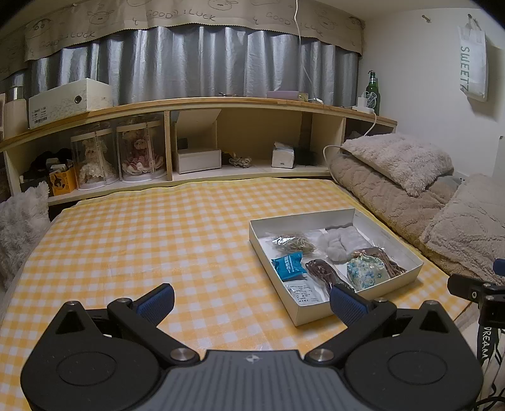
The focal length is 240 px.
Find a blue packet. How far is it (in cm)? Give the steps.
Location: (288, 267)
Edges: (286, 255), (293, 278)
Size in pixels = √((293 - 286)² + (278 - 255)²) = 24 px
Real size ≈ 4.8 cm
Depth = focal length × real size / size in pixels = 240 × 4.8 / 24 = 48.0 cm
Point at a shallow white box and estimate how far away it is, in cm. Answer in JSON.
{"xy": [190, 160], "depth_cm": 83.9}
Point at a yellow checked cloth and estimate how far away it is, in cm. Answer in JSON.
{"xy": [120, 244], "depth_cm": 49.0}
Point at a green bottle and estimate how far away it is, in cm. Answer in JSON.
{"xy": [372, 90], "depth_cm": 94.7}
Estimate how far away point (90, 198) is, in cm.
70.2
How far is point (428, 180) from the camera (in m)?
0.607
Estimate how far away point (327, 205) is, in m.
0.734
